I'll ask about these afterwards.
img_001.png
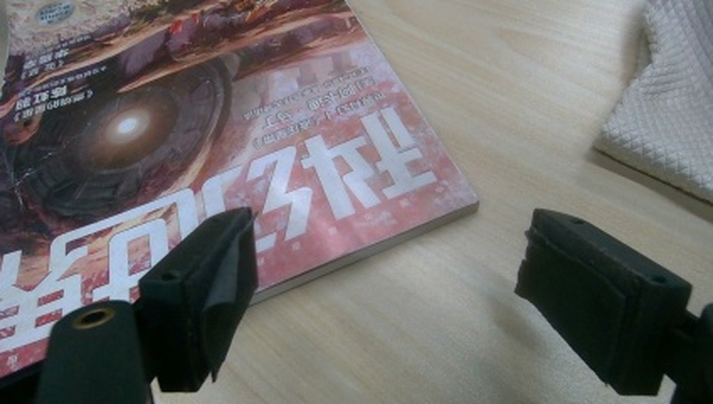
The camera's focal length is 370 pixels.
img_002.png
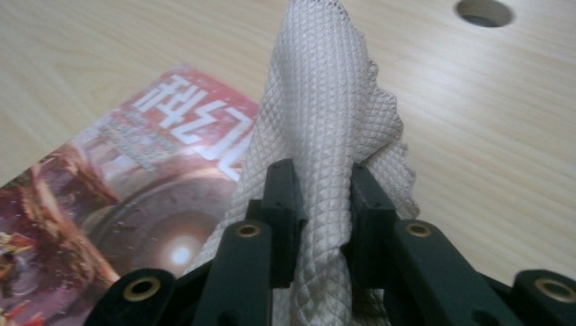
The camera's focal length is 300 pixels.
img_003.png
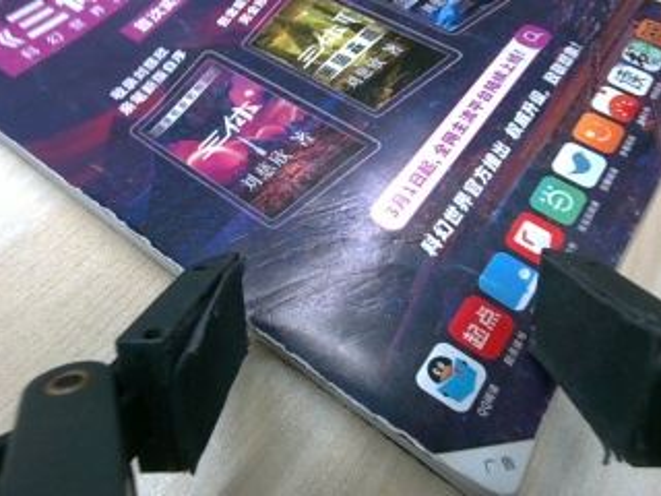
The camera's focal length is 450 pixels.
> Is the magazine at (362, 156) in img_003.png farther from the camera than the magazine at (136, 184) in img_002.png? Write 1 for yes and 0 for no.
0
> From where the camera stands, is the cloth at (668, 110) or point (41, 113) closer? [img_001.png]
cloth at (668, 110)
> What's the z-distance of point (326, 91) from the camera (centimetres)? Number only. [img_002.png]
9.0
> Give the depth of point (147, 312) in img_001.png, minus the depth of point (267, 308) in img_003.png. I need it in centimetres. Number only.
-5.4
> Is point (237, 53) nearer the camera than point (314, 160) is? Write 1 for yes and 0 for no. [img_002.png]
0
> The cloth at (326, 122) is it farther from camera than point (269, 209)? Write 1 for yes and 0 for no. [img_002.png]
1
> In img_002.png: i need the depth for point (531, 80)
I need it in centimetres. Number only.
21.9
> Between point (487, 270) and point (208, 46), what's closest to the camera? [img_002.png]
point (487, 270)
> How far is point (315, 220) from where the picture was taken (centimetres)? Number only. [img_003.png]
12.5
